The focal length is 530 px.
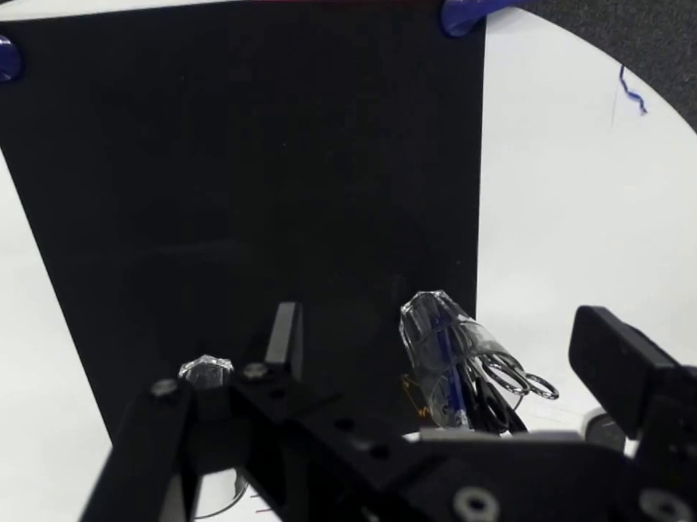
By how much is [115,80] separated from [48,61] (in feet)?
0.147

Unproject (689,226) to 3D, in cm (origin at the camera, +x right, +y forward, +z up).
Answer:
(33.5, 52.0, 3.4)

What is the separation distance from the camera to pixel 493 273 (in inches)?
20.00

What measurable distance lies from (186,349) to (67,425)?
14.1 centimetres

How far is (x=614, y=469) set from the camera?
0.092 m

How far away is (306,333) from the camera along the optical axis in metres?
0.496

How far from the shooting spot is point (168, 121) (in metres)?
0.400

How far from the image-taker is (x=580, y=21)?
3.941 feet

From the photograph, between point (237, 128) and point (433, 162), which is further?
point (433, 162)

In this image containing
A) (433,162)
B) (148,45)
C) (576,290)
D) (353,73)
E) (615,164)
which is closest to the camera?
(148,45)

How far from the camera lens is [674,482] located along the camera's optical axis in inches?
3.16

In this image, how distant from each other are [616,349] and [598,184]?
393 mm

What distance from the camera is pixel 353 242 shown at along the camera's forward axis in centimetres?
46.7

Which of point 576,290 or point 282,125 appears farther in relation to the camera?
point 576,290

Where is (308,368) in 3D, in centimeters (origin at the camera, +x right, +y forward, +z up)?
(-3.9, 51.2, -10.5)

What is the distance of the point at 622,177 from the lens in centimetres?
48.7

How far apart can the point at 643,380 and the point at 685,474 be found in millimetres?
50
